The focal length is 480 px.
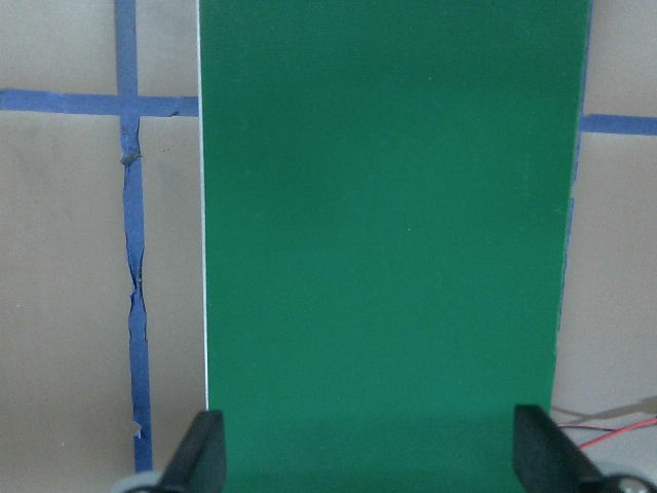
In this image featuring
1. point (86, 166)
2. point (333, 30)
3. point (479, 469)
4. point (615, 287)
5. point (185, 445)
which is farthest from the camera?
point (615, 287)

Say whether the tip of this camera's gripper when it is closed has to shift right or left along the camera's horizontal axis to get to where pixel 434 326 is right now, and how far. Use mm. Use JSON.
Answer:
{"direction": "right", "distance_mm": 32}

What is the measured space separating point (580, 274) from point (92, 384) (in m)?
0.286

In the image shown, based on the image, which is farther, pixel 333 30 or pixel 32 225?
pixel 32 225

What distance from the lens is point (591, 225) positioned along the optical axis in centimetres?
27.5

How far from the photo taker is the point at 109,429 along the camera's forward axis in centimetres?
27.2

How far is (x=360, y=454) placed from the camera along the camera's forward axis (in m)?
0.209

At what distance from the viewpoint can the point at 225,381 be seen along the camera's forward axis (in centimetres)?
19.7

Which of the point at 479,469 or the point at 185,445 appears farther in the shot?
the point at 479,469

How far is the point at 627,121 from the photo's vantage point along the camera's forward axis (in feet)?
0.876

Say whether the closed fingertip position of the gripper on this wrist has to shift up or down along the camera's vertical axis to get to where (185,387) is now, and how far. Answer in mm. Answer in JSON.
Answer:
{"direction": "down", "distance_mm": 23}

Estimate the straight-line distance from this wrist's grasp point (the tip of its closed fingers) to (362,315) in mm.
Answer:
48

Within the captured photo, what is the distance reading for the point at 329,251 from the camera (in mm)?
192

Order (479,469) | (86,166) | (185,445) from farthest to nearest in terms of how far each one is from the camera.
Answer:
1. (86,166)
2. (479,469)
3. (185,445)

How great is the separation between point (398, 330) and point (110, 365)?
16.7 centimetres

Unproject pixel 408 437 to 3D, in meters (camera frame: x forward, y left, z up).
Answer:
(0.209, -0.034, -0.084)

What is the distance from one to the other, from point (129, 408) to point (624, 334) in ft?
0.969

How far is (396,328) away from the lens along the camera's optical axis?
0.657 ft

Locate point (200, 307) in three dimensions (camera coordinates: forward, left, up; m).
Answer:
(0.265, 0.072, -0.034)

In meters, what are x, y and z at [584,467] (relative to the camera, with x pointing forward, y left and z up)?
(0.110, -0.059, -0.051)

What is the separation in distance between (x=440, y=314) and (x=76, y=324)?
0.639 feet

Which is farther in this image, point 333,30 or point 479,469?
point 479,469

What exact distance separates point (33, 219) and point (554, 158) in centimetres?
25.3

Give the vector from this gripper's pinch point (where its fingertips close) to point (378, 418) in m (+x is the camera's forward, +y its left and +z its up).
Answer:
(0.047, -0.009, -0.017)

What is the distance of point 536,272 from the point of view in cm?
20.0

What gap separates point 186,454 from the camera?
0.119 m

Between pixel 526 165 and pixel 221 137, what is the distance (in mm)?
121
